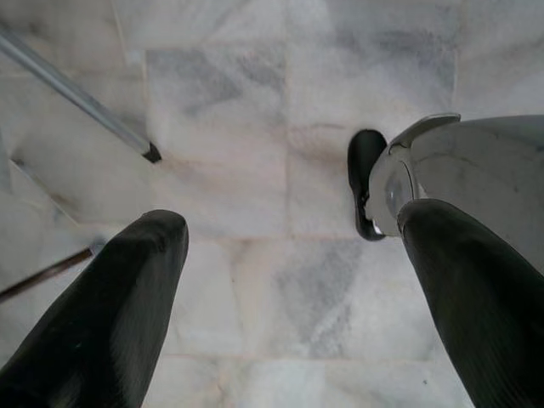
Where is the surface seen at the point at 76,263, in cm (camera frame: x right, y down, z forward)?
(-38.8, 11.8, 67.8)

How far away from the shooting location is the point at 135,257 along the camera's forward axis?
0.233 feet

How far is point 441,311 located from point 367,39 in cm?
60.5

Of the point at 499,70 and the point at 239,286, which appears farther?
the point at 239,286

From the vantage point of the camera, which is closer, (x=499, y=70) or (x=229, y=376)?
(x=499, y=70)

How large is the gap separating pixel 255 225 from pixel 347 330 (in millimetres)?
272

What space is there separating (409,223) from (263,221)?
0.577 m

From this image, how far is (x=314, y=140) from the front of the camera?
632mm

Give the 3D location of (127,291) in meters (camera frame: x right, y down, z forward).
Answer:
(-0.027, 0.016, 0.063)

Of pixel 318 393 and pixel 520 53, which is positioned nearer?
pixel 520 53

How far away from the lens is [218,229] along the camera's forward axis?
2.265 ft

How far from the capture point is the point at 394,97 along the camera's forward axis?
0.596m

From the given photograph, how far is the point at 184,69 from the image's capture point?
651 millimetres

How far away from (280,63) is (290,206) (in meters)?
0.261

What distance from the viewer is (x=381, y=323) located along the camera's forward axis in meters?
0.667

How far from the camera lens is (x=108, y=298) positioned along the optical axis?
60 mm

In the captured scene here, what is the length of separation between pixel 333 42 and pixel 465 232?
0.598 metres

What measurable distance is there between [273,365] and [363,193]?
40.5 cm

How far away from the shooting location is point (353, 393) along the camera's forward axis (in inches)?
27.58

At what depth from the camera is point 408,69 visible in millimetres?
586

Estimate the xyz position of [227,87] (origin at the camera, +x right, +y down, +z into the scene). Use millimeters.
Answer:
(-88, -214, 643)
